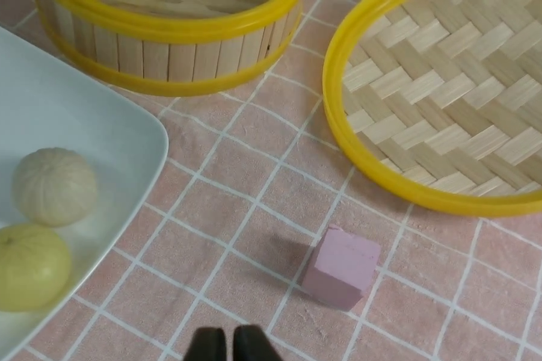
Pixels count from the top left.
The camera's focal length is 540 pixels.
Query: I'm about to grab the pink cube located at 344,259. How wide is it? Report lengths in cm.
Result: Something like 3.8 centimetres.
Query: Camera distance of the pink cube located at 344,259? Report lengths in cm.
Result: It's 32.7 centimetres away.
